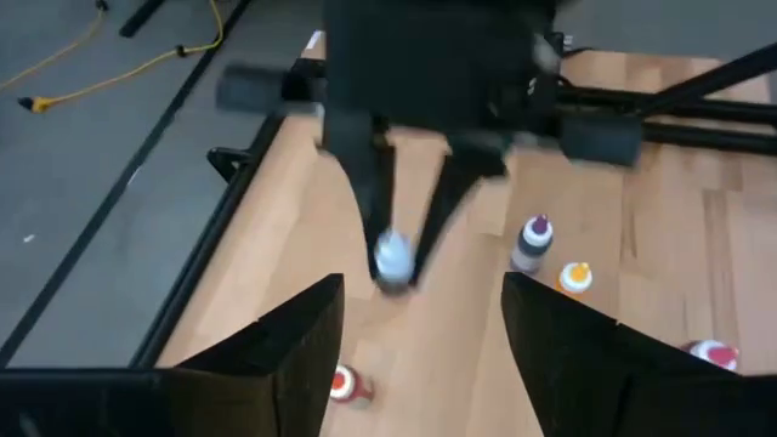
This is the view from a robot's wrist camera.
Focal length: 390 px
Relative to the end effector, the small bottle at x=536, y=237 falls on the right.
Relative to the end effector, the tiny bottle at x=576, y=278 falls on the right.
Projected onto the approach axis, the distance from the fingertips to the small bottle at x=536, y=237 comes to 27 cm.
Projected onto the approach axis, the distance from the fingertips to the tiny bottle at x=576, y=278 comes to 23 cm.
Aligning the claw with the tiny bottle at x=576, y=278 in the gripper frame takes 16 cm right and 12 cm down.
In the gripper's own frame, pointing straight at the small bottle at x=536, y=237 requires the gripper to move down.
